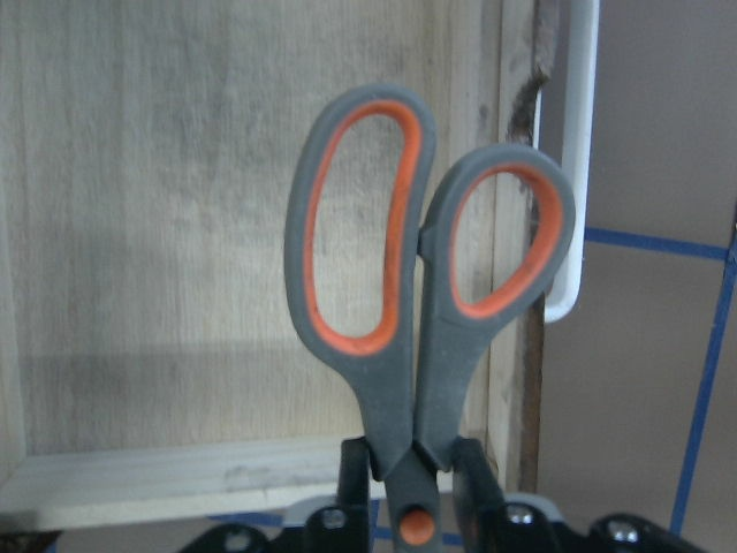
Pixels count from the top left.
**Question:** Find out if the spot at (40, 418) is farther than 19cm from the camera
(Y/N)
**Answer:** Y

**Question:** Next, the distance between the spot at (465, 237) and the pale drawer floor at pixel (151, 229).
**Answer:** about 14.9cm

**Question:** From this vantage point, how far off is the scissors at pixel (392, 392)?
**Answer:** about 14.4cm

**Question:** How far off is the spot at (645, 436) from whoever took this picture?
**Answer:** about 40.5cm

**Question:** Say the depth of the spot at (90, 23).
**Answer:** about 23.5cm

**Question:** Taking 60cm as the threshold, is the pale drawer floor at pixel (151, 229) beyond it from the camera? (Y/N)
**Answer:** N

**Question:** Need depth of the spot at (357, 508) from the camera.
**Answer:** about 11.8cm

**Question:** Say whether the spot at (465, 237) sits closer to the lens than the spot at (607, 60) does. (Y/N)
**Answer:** Y

